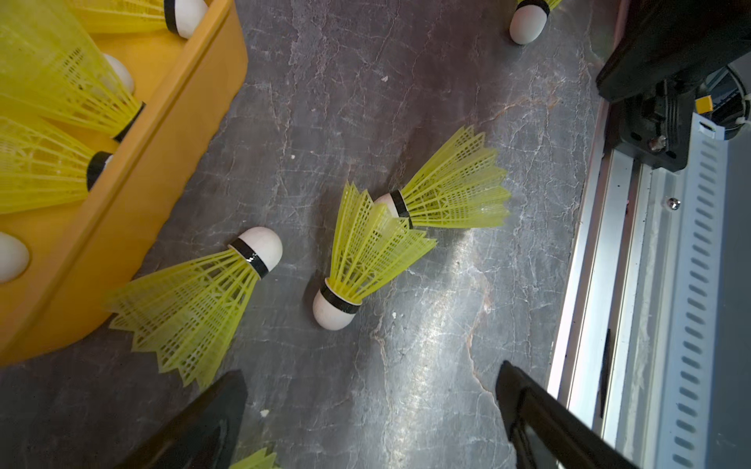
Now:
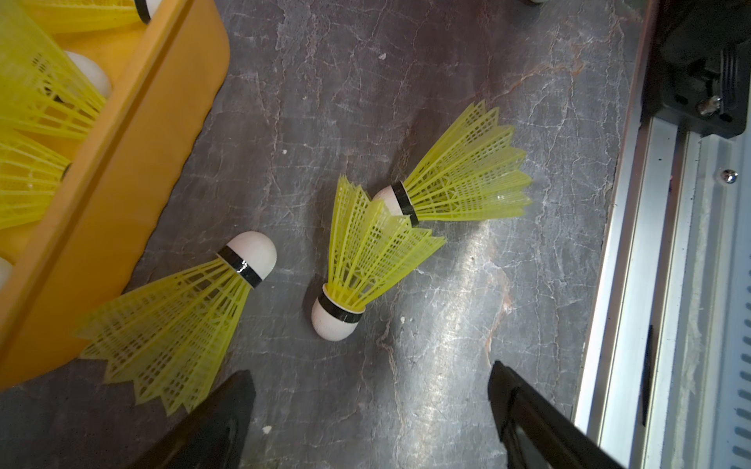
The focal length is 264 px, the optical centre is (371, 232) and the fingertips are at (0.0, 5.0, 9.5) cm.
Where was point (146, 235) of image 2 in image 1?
[160, 225]
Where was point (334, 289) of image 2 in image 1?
[335, 282]
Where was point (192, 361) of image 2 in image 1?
[206, 339]
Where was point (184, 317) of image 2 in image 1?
[202, 299]
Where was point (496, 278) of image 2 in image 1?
[478, 281]
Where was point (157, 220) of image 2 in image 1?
[170, 212]
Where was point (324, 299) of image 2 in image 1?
[326, 291]
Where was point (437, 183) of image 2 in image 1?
[430, 193]
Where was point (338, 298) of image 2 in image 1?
[339, 290]
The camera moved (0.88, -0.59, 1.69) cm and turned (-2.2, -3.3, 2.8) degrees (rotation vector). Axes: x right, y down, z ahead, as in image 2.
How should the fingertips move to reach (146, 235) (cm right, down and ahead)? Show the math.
Same point in image 1: (160, 225)
Lens distortion: small
Corrected for the turn = (160, 225) rotated by (2.2, 3.3, -2.8) degrees = (183, 225)
Disparity in x = 183 − 146 = 37 px
Pixels from centre = 183 − 371 = -188 px
Depth = (focal length × move right − pixels from centre × move ahead) / disparity = (264 × 0.88 − (-188) × 1.69) / 37 = (232.32 − (-317.72)) / 37 = 550.04 / 37 = 14.9 cm
Right of the camera = (x − centre x) × depth / focal length = (146 − 371) × 14.9 / 264 = -12.7 cm
Down from the camera = (y − centre y) × depth / focal length = (235 − 232) × 14.9 / 264 = 0.2 cm
Offset = (right, down, depth) − fingertips = (-12.7, 0.2, 14.9) − (0.0, 5.0, 9.5) = (-12.7, -4.8, 5.4) cm
Would closing now pinch that exact spot? no
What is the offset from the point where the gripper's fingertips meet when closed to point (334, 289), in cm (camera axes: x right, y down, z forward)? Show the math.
Same point in image 1: (335, 282)
Lens distortion: small
Corrected for the turn = (335, 282) rotated by (2.2, 3.3, -2.8) degrees = (353, 273)
Disparity in x = 353 − 334 = 19 px
Pixels from centre = 353 − 371 = -18 px
Depth = (focal length × move right − pixels from centre × move ahead) / disparity = (264 × 0.88 − (-18) × 1.69) / 19 = (232.32 − (-30.42)) / 19 = 262.74 / 19 = 13.8 cm
Right of the camera ≈ -2.0 cm
Down from the camera ≈ 2.8 cm
Offset = (right, down, depth) − fingertips = (-2.0, 2.8, 13.8) − (0.0, 5.0, 9.5) = (-2.0, -2.2, 4.3) cm
Would closing now pinch that exact spot? no
